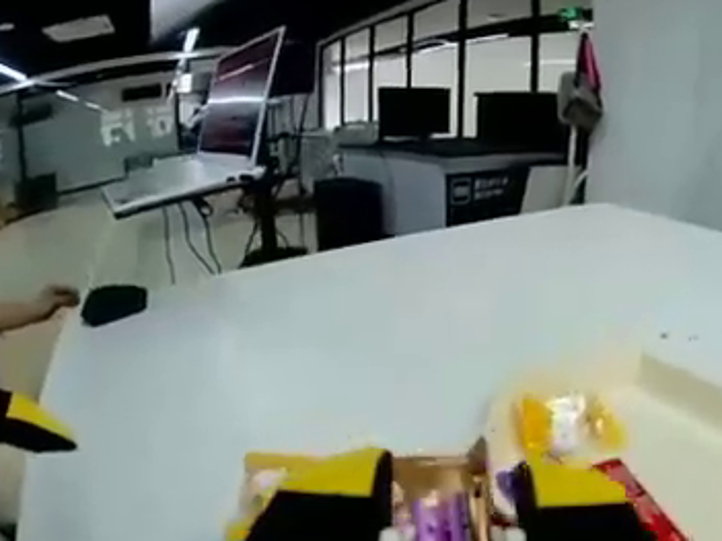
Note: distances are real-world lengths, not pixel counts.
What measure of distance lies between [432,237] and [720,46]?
2237 millimetres

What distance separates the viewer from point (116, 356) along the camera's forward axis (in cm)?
40.3

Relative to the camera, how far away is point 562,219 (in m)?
0.843

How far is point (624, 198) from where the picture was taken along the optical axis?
2.171 meters

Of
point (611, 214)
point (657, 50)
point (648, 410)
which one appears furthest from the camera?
point (657, 50)

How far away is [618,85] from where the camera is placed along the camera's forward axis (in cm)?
201.0

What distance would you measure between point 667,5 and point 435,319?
97.63 inches

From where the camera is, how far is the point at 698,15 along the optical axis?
4.884ft

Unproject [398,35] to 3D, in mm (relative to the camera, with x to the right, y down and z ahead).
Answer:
(340, -2826, 4667)

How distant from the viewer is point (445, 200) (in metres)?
2.147

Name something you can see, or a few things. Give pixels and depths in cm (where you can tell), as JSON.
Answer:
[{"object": "red bar", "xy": [646, 509]}, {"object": "container", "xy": [706, 451], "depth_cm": 20.6}, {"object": "yellow pack", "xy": [562, 422], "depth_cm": 24.5}]

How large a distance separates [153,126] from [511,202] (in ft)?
18.387

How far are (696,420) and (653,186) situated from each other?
7.622 feet

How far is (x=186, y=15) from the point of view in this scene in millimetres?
705

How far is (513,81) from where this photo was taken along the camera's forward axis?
136.26 inches

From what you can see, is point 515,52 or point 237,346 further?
point 515,52

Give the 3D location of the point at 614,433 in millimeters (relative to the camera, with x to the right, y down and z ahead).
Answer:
(164, 112, 238)

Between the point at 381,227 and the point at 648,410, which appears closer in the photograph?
the point at 648,410
